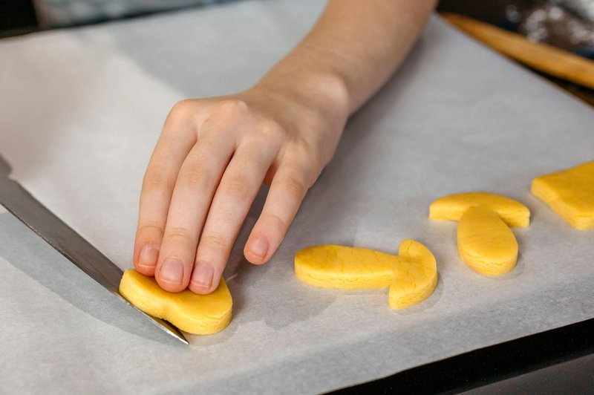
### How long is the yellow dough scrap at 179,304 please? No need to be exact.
5 centimetres

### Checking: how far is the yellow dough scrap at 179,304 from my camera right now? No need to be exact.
44 centimetres

